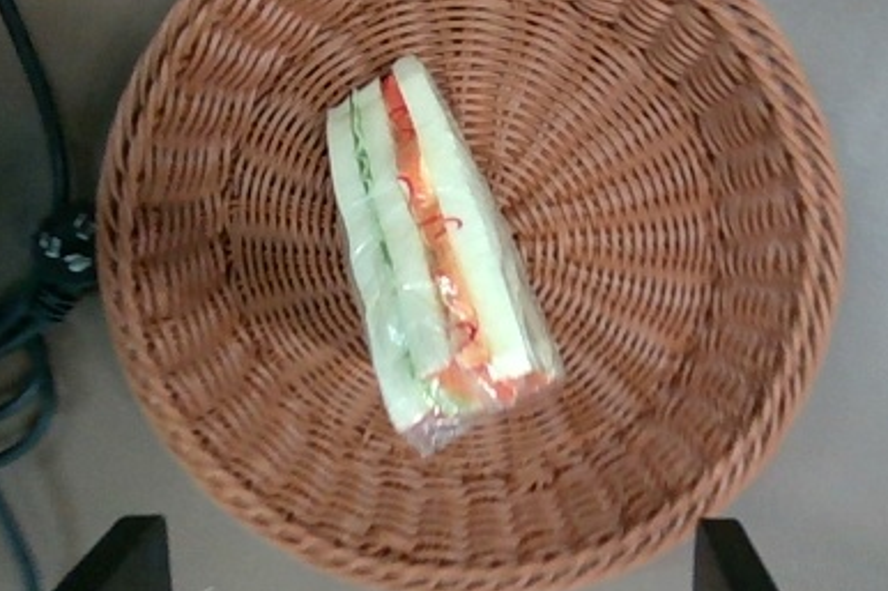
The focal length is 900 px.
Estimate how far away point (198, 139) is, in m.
0.368
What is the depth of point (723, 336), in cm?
38.5
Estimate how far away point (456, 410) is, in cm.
28.4
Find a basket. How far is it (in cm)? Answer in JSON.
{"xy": [732, 139], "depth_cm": 36.5}
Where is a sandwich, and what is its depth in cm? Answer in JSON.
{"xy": [431, 256], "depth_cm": 30.3}
